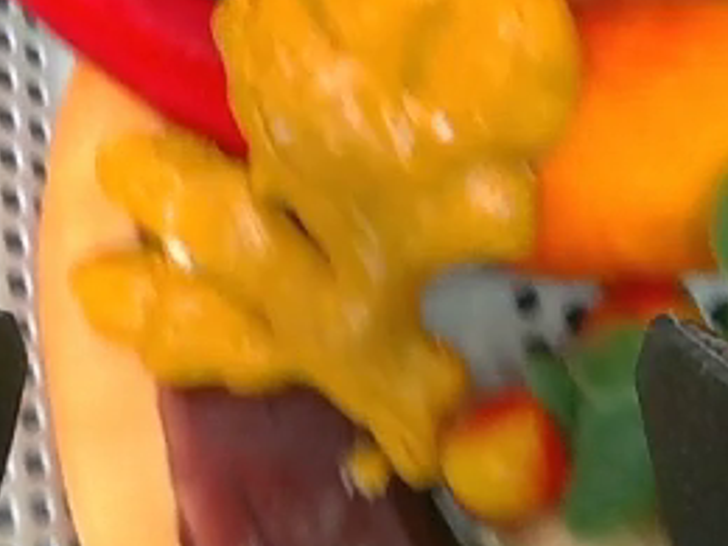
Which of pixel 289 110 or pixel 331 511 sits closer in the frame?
pixel 289 110

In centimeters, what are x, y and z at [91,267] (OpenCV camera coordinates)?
(-6.2, -0.1, 24.7)

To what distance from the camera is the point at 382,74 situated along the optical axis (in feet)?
0.658

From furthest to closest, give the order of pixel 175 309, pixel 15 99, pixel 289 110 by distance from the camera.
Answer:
pixel 15 99 → pixel 175 309 → pixel 289 110

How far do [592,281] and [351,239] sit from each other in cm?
5.0

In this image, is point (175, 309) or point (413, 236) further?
point (175, 309)

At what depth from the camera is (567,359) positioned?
0.705ft

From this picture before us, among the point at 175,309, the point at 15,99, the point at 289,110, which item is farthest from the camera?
the point at 15,99

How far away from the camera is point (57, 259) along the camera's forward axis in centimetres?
26.5

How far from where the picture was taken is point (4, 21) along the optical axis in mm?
281

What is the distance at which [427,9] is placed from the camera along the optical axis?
0.195 metres

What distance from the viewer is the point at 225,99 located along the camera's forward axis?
0.766 ft

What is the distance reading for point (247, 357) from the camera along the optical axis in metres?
0.239

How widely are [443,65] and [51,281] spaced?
11.9 centimetres

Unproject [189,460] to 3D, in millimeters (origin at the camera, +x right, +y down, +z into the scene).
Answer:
(-40, 43, 253)

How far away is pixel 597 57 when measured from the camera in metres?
0.211

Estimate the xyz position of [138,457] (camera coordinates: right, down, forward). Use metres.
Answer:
(-0.052, 0.042, 0.255)

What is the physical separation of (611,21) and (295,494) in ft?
0.399

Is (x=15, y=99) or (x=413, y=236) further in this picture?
(x=15, y=99)

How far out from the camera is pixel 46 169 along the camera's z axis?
0.287 meters

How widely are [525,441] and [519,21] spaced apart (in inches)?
3.12

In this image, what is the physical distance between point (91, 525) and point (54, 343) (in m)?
0.044

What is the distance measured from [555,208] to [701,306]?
3.8cm
